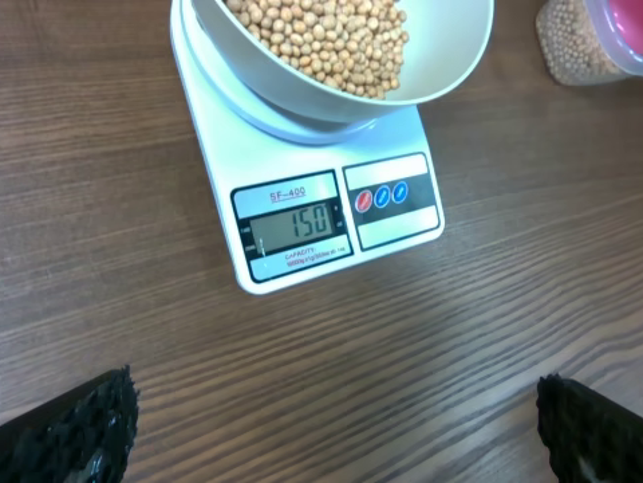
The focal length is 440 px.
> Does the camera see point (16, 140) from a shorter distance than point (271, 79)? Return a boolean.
false
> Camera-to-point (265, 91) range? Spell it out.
twenty-two centimetres
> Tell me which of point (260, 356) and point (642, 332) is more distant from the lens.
point (642, 332)
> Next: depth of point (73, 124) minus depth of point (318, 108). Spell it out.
three centimetres
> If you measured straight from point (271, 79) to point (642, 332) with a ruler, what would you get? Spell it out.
forty-two centimetres
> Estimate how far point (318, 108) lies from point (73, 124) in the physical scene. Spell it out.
fourteen centimetres
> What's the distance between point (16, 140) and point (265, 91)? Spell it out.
thirteen centimetres
